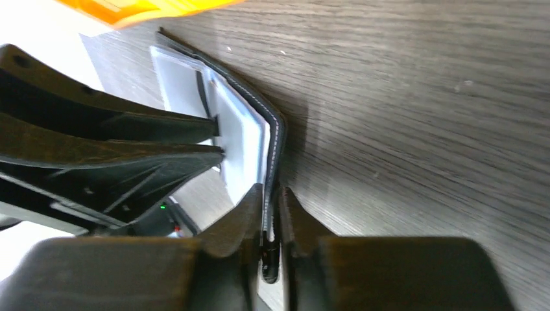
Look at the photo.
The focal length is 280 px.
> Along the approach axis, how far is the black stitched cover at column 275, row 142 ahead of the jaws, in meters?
0.010
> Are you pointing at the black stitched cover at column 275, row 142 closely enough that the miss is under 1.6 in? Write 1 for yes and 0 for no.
1
